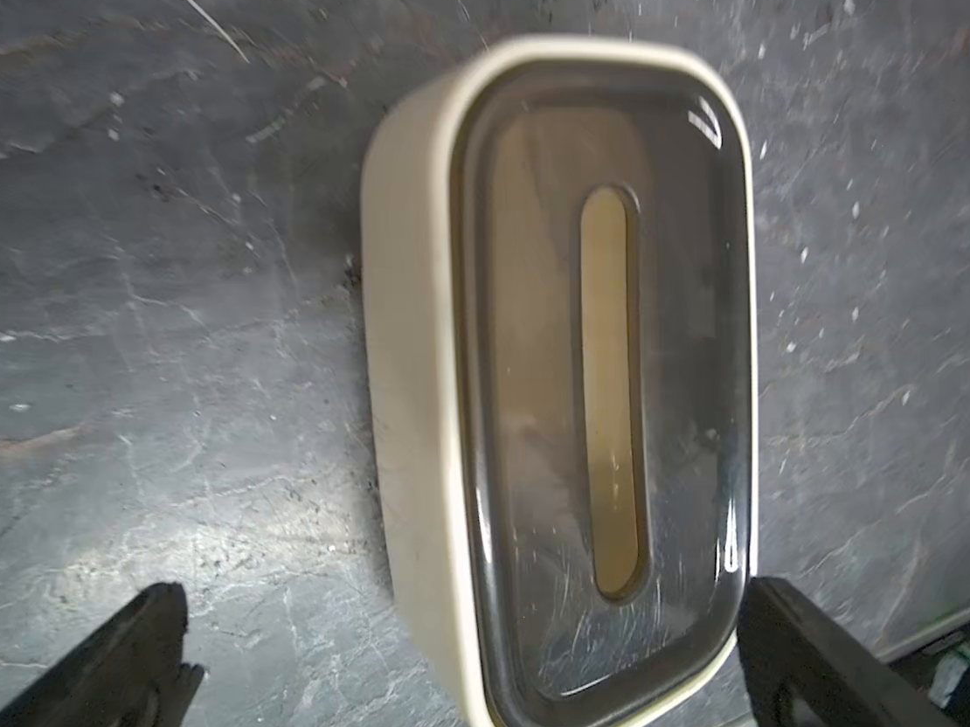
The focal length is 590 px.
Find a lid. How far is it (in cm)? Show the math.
Position in the image: (600, 208)
Edges: (594, 62), (618, 720)
Size in pixels = √((618 − 594)² + (720 − 62)²) = 658 px
Physical size ≈ 18.9 cm
Distance = focal length × physical size ÷ size in pixels = 590 × 18.9 ÷ 658 = 16.9 cm
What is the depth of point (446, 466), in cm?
15.4
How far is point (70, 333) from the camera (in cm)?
17.1
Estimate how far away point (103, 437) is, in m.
0.177
